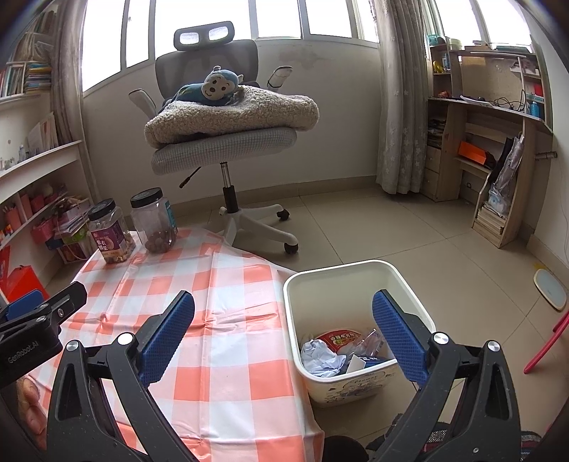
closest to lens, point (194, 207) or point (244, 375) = point (244, 375)
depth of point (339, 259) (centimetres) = 85
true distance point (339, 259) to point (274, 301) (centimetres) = 54
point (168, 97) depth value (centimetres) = 75
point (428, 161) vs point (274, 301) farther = point (428, 161)
